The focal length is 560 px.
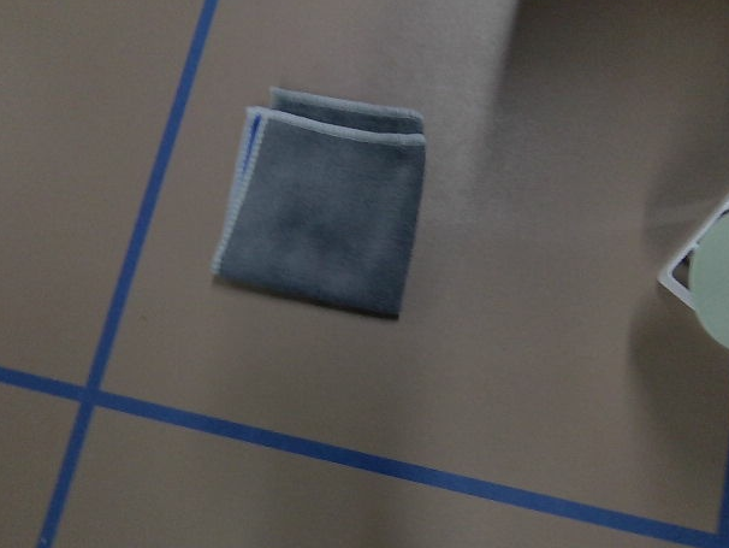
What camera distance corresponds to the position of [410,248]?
1.160ft

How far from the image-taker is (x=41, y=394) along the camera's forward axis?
0.362 metres

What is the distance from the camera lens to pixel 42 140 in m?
0.391

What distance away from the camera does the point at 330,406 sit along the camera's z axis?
1.146 ft

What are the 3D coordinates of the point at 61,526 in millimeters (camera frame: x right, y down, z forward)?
(-191, 159, 347)

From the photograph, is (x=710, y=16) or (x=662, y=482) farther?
(x=710, y=16)

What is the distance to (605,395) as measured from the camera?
341 millimetres

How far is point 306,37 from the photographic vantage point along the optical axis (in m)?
0.391

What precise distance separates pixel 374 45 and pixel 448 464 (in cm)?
28.3

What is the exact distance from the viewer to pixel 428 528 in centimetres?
33.5

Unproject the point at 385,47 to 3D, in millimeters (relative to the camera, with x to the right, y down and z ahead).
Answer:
(15, -157, 386)

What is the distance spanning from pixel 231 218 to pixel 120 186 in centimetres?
8.9

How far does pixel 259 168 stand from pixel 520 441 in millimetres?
241

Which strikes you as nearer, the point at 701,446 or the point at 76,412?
the point at 701,446

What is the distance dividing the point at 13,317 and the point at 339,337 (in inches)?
8.69

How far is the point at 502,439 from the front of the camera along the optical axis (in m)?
0.340

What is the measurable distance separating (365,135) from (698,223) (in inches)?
8.69

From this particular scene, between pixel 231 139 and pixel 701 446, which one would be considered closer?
pixel 701 446

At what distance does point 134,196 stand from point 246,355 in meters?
0.135

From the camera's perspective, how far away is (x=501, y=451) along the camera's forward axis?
339 millimetres

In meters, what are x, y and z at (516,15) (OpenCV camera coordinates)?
(0.105, -0.178, 0.385)
